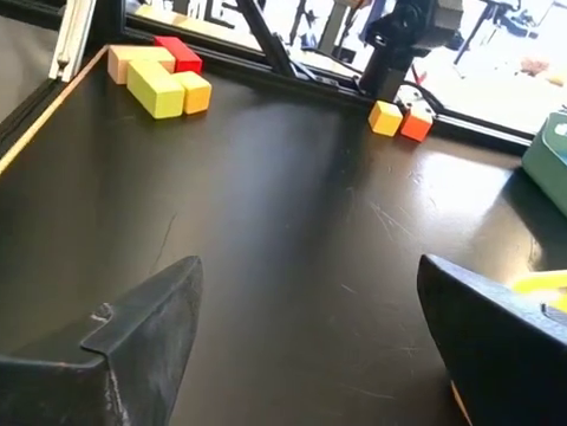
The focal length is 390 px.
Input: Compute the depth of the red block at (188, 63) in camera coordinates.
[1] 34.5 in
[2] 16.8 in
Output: [2]
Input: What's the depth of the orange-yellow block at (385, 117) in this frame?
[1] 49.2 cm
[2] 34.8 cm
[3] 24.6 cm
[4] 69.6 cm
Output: [1]
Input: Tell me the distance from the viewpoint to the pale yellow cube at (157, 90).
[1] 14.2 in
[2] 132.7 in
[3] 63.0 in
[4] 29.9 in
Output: [1]
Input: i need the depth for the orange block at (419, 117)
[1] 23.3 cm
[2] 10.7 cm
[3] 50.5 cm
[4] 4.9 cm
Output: [3]
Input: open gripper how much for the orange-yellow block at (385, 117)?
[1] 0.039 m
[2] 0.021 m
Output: [1]
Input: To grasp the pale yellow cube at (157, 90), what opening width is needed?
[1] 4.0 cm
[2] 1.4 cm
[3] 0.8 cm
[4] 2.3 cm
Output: [1]
